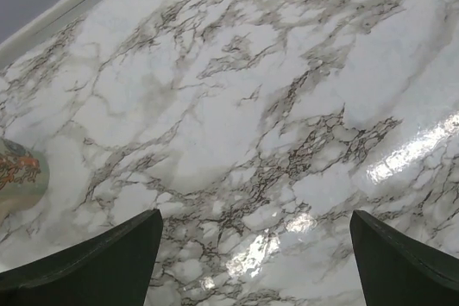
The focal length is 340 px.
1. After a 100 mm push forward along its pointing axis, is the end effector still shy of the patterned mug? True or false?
true
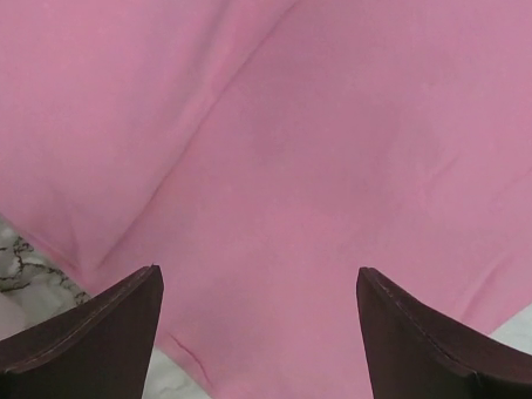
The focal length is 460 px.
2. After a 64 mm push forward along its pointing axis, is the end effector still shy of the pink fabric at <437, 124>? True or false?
true
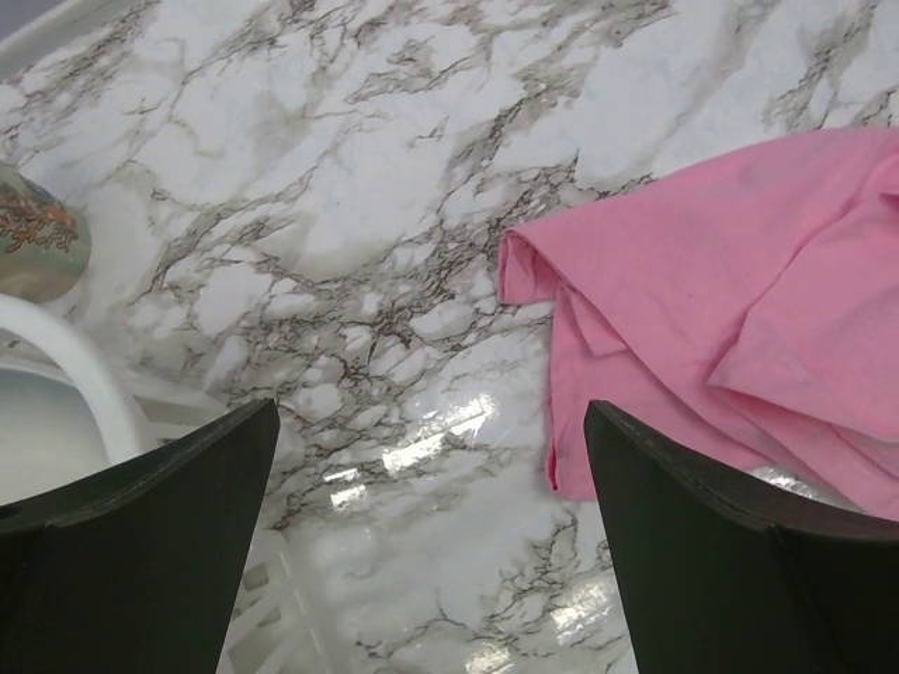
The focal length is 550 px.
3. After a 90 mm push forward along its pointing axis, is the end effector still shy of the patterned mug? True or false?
true
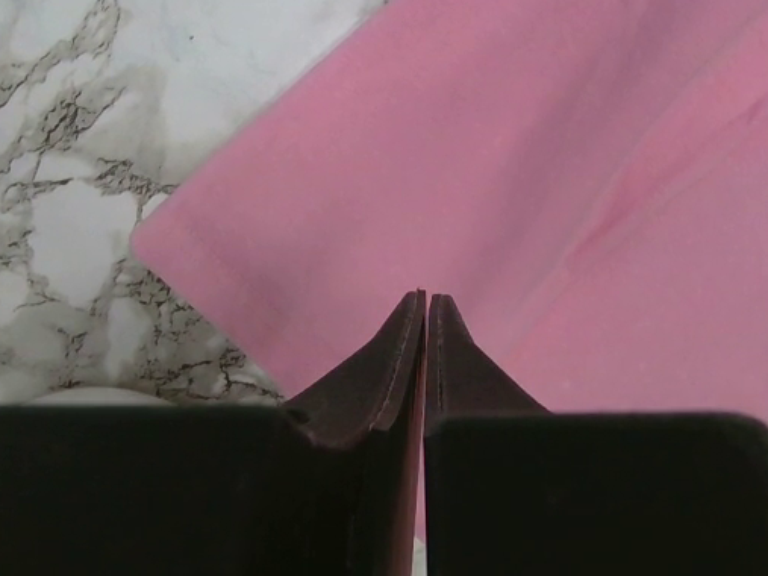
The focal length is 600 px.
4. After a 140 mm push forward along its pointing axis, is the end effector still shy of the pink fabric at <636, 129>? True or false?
false
